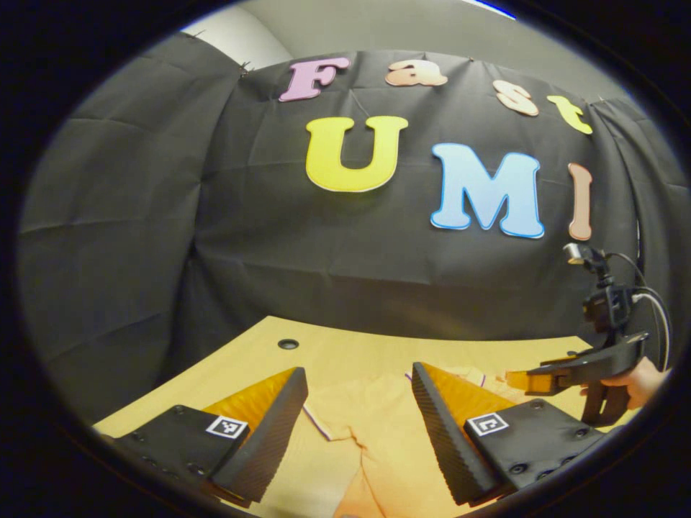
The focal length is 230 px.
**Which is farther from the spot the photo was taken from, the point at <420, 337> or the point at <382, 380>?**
point at <420, 337>

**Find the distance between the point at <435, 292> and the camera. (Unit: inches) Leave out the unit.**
25.0

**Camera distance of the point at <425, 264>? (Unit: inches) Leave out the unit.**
25.3

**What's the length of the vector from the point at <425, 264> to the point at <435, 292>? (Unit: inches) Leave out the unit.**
3.9

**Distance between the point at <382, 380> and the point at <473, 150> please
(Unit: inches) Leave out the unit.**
32.7

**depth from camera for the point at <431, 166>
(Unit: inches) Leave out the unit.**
25.5

